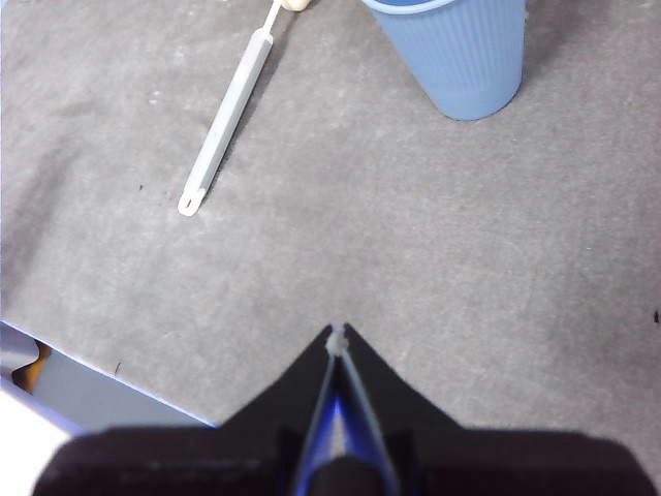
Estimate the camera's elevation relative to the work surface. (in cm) around 26.0 cm
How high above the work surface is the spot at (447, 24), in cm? around 10.1 cm
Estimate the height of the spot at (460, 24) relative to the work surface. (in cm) around 9.8 cm
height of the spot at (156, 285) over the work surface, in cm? around 0.0 cm
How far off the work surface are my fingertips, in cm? around 13.8 cm
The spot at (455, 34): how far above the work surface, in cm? around 9.3 cm
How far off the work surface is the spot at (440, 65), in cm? around 7.1 cm
